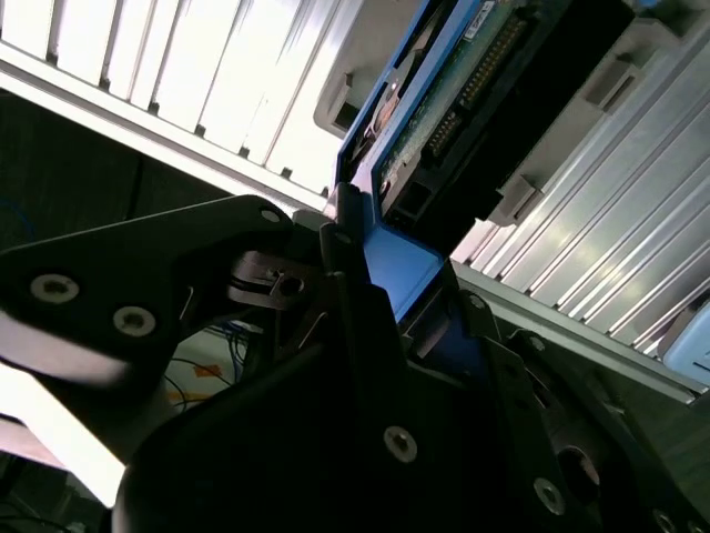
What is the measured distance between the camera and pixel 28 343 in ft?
0.21

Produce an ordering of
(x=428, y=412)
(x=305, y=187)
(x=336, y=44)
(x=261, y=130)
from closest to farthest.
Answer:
(x=428, y=412) → (x=336, y=44) → (x=261, y=130) → (x=305, y=187)

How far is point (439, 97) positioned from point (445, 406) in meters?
0.09

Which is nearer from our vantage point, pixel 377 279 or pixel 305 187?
pixel 377 279

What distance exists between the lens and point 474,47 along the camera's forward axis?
12.0cm

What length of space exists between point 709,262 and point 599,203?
15.0 centimetres

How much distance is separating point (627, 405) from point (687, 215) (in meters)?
1.73

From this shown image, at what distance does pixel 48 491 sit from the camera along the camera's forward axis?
1.88m

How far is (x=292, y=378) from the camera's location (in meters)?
0.08

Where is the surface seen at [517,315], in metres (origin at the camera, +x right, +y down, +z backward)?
(0.178, 0.056, -0.478)

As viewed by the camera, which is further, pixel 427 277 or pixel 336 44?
pixel 336 44

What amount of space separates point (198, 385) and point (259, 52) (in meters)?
1.40

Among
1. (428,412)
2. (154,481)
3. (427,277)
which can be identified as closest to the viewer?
(154,481)

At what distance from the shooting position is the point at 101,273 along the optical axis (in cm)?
7.3

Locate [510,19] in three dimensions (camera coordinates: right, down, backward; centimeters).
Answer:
(3.9, -6.0, -10.7)

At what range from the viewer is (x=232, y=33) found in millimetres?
331

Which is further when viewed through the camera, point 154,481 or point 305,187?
point 305,187

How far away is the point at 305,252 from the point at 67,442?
0.216ft

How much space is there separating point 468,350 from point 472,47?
0.275ft

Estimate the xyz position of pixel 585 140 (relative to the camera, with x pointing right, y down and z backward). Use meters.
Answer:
(0.199, -0.107, -0.376)

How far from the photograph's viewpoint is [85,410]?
0.213 feet

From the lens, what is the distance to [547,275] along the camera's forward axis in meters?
0.45

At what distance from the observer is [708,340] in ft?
1.46
